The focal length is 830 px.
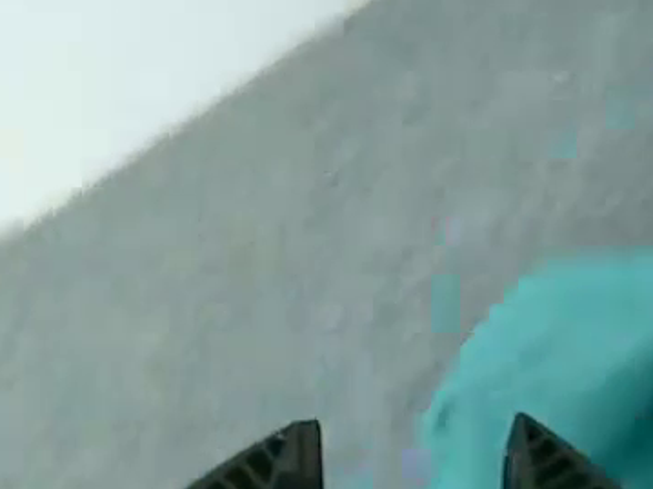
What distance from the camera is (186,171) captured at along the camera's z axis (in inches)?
15.24

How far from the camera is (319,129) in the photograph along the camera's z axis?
368mm

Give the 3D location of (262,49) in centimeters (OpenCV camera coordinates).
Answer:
(-3.1, -9.5, 41.5)

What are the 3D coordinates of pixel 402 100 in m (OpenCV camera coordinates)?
(0.033, -0.062, 0.359)

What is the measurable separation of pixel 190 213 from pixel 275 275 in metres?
0.057

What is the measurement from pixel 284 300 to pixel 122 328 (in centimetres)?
7.7

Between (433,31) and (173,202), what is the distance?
0.140m

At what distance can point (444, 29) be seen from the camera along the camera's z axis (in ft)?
1.207

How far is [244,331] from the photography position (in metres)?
0.340

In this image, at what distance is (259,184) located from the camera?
369 mm

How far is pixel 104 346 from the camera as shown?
36.3cm

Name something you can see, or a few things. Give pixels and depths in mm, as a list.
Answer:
- pale wall (64, 48): 397 mm

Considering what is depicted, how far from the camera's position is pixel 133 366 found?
354 mm

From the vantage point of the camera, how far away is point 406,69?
36.6 cm

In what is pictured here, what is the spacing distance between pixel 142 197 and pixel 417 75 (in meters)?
0.138
